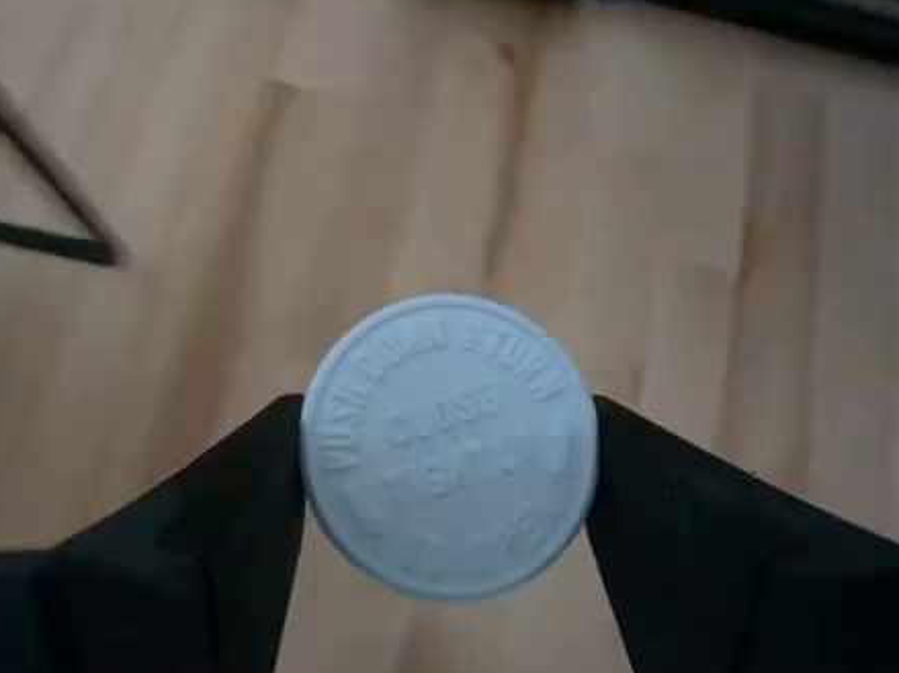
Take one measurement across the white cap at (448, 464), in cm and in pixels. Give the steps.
True span ≈ 4.5 cm
Endpoints: (448, 293), (448, 600)
Span in the image = 600 − 293 = 307 px
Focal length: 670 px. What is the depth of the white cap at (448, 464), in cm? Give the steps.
Distance = focal length × true span / span in the image = 670 × 4.5 / 307 = 9.8 cm
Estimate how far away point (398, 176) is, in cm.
36.6
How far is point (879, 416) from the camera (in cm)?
35.2
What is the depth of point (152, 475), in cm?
31.3
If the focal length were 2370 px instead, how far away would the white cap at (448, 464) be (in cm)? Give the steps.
Distance = focal length × true span / span in the image = 2370 × 4.5 / 307 = 34.7 cm
